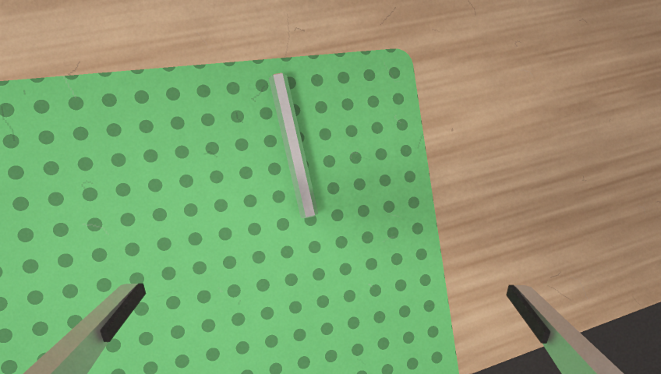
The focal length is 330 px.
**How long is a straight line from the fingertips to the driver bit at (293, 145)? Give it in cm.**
around 9.2 centimeters

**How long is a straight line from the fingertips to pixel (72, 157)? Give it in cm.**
around 14.8 centimeters

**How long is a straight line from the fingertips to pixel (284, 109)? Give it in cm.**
around 10.4 centimeters

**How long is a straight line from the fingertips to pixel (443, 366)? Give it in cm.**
around 13.7 centimeters

